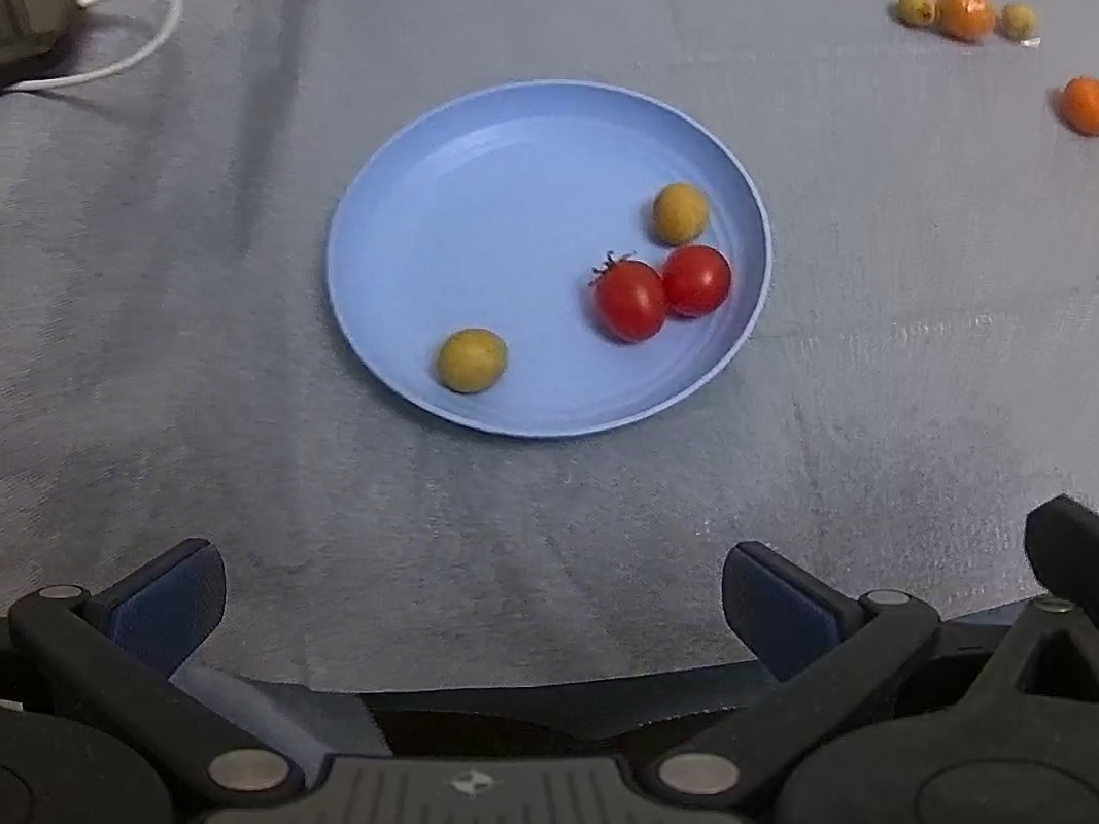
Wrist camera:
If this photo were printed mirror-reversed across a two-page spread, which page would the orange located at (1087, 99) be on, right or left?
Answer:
Left.
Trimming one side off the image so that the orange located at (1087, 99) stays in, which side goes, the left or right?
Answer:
Left.
